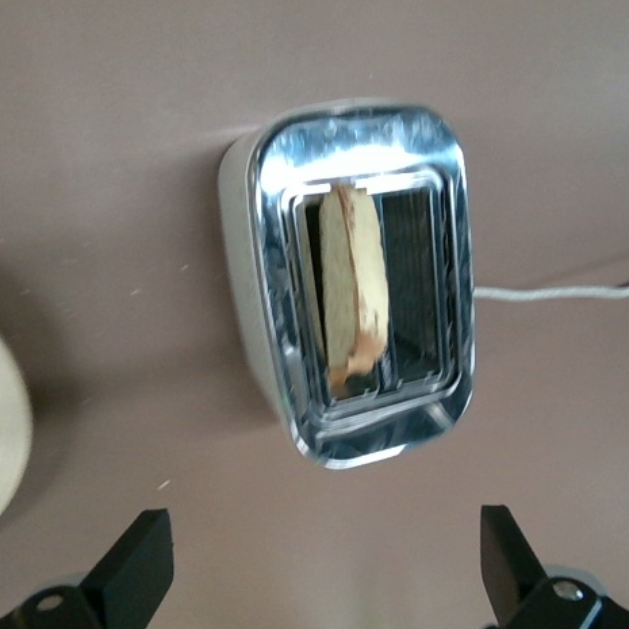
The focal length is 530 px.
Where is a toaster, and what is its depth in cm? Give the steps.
Position in the image: (392, 149)
Edges: (329, 102), (381, 458)
Size in the image = sqrt((381 - 329)^2 + (458 - 102)^2) = 360 px
Physical size ≈ 24.7 cm
Distance = focal length * physical size / size in the image = 530 * 24.7 / 360 = 36.4 cm
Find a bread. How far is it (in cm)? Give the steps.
Position in the image: (351, 242)
Edges: (350, 187), (359, 374)
Size in the image = sqrt((359 - 350)^2 + (374 - 187)^2) = 187 px
Physical size ≈ 11.0 cm
Distance = focal length * physical size / size in the image = 530 * 11.0 / 187 = 31.2 cm
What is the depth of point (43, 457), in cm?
46.9
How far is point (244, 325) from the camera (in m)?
0.450
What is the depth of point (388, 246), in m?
0.360
